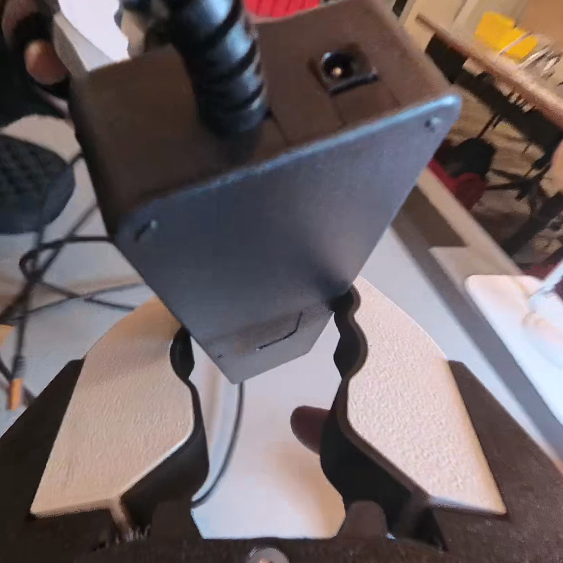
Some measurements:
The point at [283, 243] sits 0.070 m from the camera.
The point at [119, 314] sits 0.302 m from the camera.
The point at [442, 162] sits 2.182 m from the camera.
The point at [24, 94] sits 0.273 m from the camera.
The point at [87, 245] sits 0.339 m from the camera.
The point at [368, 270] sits 0.456 m from the camera.
